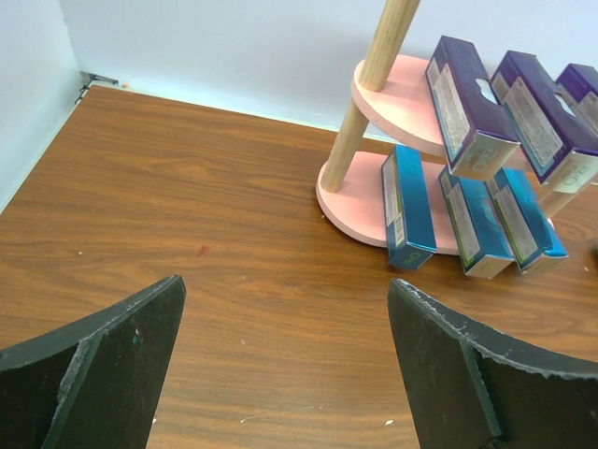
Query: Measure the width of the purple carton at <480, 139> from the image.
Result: 5.6 centimetres
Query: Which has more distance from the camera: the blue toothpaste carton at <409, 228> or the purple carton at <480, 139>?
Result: the blue toothpaste carton
